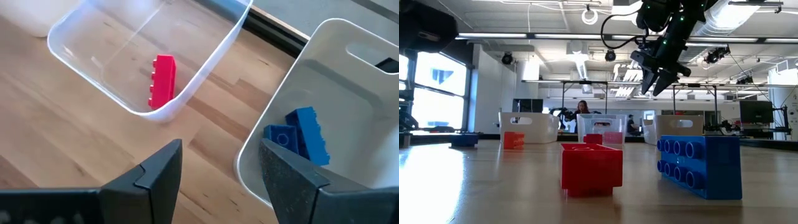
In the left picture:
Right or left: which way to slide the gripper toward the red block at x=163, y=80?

Left.

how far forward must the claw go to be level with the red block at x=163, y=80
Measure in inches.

5.3 in.

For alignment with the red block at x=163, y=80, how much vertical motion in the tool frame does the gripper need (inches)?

0.3 in up.

